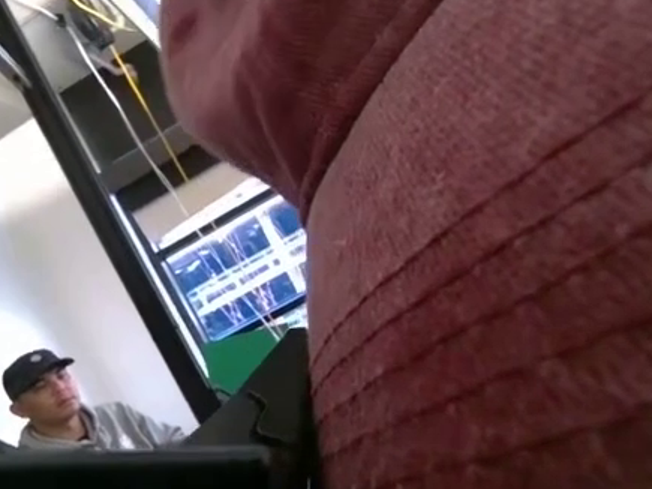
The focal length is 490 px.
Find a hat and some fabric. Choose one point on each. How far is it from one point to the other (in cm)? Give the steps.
Hat: pixel (38, 362), depth ≈ 144.6 cm
Fabric: pixel (498, 137), depth ≈ 5.8 cm
Difference in the image plane ≈ 81.1 cm
Depth difference = 144.6 - 5.8 = 138.8 cm
Straight-line distance = √(difference in the image plane² + depth difference²) = √(81.1² + 138.8²) = 160.8 cm
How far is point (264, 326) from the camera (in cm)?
363.6
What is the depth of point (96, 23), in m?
3.068
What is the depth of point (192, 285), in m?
3.692
